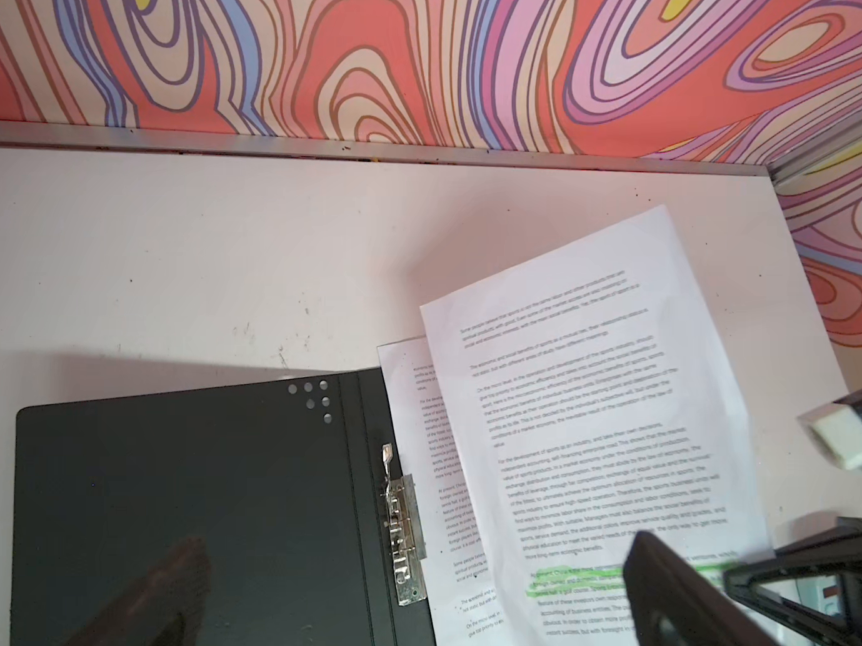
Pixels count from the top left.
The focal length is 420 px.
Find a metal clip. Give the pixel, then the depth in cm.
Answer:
(404, 535), 39.1 cm
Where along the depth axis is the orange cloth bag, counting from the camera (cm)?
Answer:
Orange cloth bag not visible
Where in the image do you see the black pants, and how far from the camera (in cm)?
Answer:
Not in view
